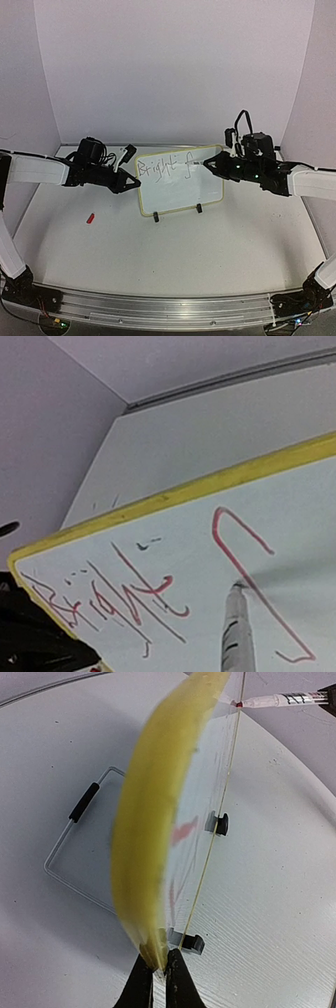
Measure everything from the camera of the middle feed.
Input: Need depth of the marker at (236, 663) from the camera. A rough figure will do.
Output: about 4 inches
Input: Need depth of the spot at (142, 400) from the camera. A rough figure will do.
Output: about 33 inches
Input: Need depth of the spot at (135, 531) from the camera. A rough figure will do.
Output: about 7 inches
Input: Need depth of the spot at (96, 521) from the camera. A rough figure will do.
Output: about 7 inches
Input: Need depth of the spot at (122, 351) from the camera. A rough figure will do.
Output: about 28 inches
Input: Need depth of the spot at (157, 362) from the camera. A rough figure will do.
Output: about 27 inches
